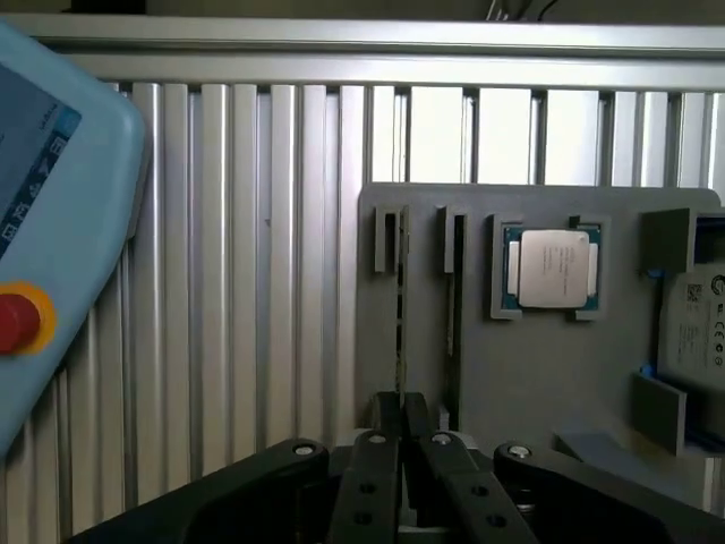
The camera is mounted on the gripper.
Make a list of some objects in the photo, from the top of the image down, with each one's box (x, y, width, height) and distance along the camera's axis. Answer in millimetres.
light blue teach pendant: [0, 19, 146, 440]; 222 mm
silver solid state drive: [518, 230, 72, 78]; 240 mm
silver solid state drive: [657, 263, 68, 173]; 225 mm

